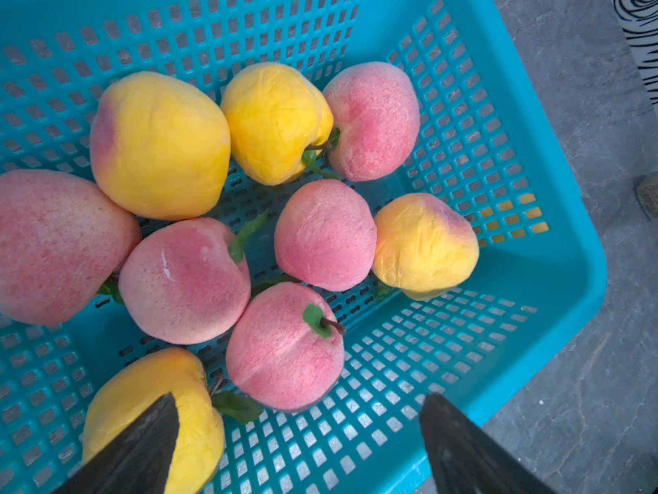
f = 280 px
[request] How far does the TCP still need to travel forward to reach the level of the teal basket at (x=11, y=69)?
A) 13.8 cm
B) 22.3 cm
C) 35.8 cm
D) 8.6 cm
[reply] D
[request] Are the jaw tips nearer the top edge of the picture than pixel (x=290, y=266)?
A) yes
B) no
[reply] B
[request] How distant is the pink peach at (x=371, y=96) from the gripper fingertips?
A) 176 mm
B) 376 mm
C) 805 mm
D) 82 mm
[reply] A
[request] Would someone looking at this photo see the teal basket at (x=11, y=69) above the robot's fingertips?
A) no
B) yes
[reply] B
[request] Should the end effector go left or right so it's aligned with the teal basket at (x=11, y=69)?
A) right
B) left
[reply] B
